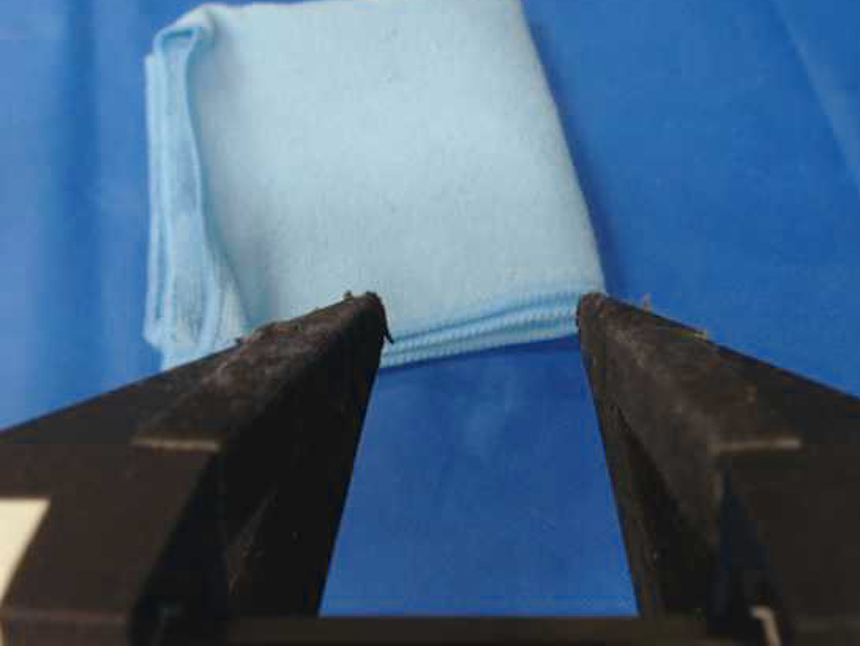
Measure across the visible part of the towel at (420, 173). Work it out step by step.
Actual span ≈ 14.9 cm
Edge pixels: (152, 199), (570, 159)
Span in the image = sqrt((570 - 152)^2 + (199 - 159)^2) = 420 px
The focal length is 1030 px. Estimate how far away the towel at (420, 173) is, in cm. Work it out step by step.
Depth = focal length * actual span / span in the image = 1030 * 14.9 / 420 = 36.5 cm
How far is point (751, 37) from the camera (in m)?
0.410
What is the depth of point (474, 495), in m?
0.316
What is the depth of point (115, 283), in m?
0.352
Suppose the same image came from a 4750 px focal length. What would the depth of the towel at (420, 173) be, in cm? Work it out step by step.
Depth = focal length * actual span / span in the image = 4750 * 14.9 / 420 = 168.5 cm
